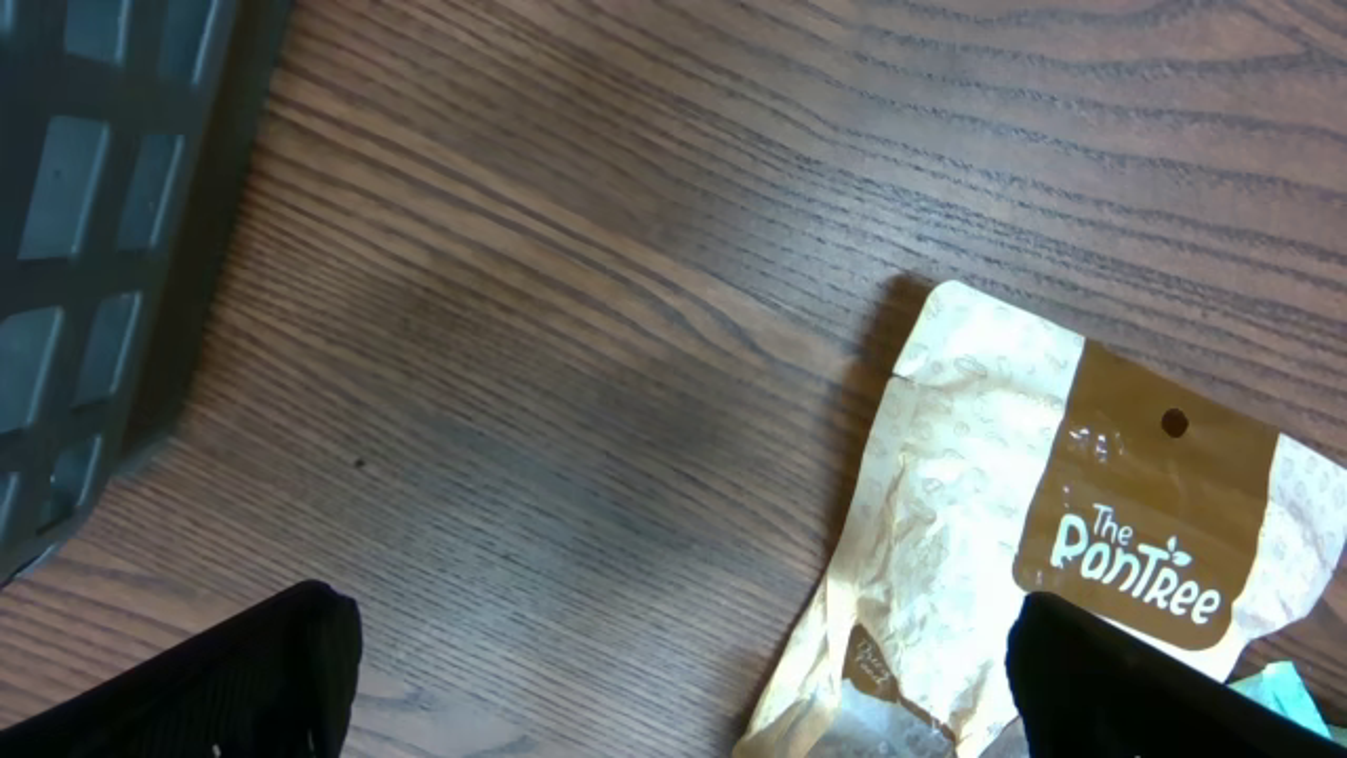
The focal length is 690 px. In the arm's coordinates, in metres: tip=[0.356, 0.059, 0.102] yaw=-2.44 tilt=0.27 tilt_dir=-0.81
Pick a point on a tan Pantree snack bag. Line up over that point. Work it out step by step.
Tan Pantree snack bag: at (1068, 481)
Spot straight below the gripper: (679, 424)
Offset right in the image ≈ 0.100 m
Offset up in the image ≈ -0.004 m
Image right, in the arm's axes = (cos(yaw), sin(yaw)) = (cos(-2.44), sin(-2.44)) = (-0.764, -0.645)
Image up, in the arm's axes = (-sin(yaw), cos(yaw)) = (0.645, -0.764)
Move = offset right × image right + offset up × image up = 0.100 × (-0.764, -0.645) + (-0.004) × (0.645, -0.764) = (-0.079, -0.061) m
Goal = tip + move = (0.356, 0.059) + (-0.079, -0.061) = (0.277, -0.002) m
Distance to move = √((-0.079)² + (-0.061)²) = 0.100 m
Already lined up (within 0.02 m)? 0.100 ≥ 0.02, so no
